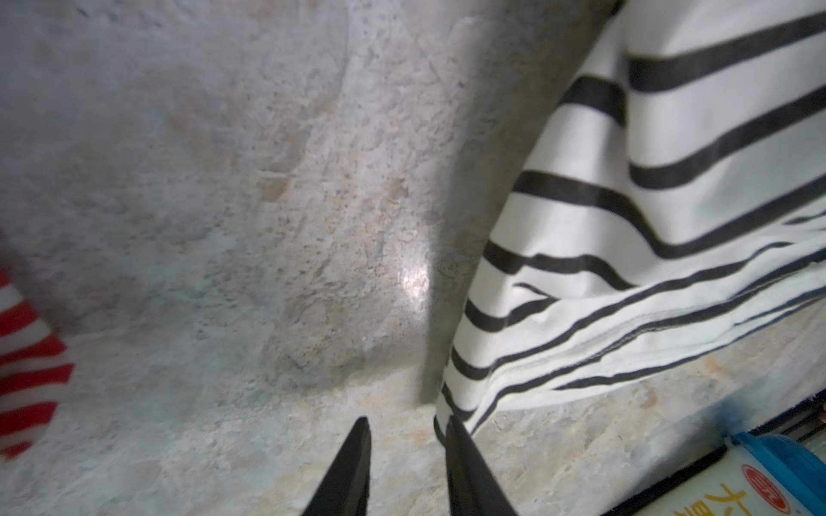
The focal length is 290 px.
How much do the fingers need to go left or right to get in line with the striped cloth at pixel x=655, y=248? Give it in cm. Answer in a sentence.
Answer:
With respect to the gripper tips, the lateral displacement of the striped cloth at pixel x=655, y=248 is 6.3 centimeters right.
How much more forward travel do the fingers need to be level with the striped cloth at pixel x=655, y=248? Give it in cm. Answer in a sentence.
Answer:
For the fingertips to be even with the striped cloth at pixel x=655, y=248, the arm must advance 0.5 centimeters.
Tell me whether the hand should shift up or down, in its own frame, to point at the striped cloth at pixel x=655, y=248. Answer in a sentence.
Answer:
In the gripper frame, the vertical direction toward the striped cloth at pixel x=655, y=248 is up.
